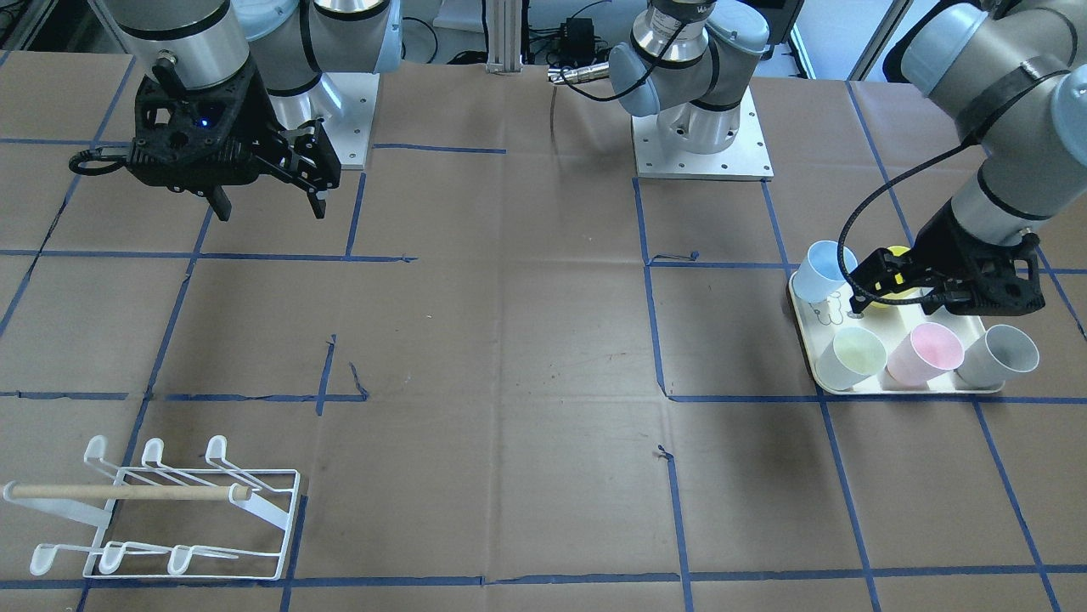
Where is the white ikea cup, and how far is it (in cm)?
(854, 354), 84.9 cm
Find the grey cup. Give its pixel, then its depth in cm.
(1004, 351), 88.7 cm
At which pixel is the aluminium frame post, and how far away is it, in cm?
(504, 16), 109.1 cm
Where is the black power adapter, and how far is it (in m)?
(581, 40), 2.269 m
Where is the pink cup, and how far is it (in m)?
(930, 348), 0.843 m
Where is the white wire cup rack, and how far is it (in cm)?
(157, 520), 74.7 cm
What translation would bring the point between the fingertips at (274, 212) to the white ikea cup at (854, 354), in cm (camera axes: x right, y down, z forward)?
71.5, 16.1, 25.6
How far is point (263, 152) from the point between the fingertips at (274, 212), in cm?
9.2
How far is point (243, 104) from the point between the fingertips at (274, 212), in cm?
15.5
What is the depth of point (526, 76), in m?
1.170
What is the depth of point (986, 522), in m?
0.798
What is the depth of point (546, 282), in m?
0.953
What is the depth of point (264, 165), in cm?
51.5
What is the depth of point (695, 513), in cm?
78.6
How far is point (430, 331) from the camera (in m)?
0.903
